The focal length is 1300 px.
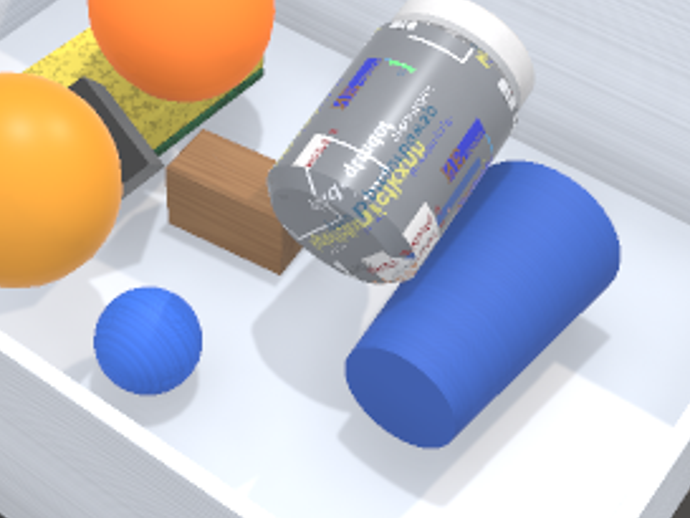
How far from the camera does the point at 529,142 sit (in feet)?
2.042

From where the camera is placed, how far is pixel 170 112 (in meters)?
0.593

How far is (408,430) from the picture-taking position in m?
0.489

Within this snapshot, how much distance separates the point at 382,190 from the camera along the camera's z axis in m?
0.461

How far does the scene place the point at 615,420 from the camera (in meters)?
0.522

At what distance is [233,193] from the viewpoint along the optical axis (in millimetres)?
540

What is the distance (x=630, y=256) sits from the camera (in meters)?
0.581

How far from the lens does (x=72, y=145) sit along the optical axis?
458 mm
